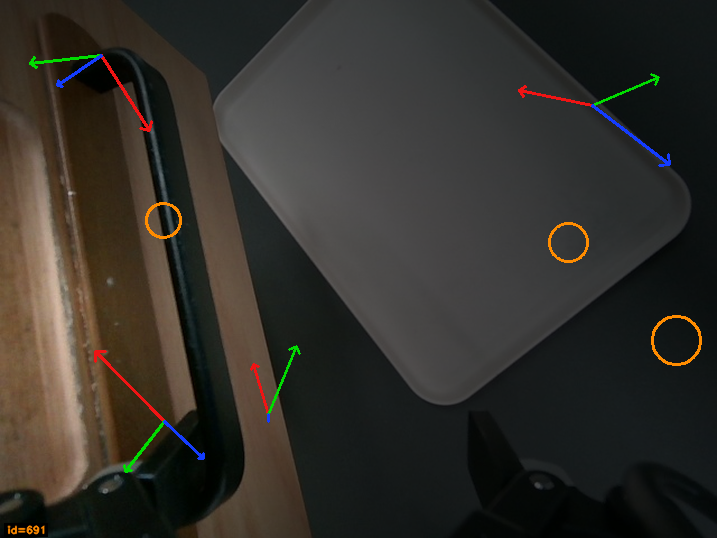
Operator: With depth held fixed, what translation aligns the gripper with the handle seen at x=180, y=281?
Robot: Adjust 5.0 cm to the left and 5.1 cm up.
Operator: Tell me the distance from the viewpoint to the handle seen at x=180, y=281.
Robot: Looks like 14.1 cm.
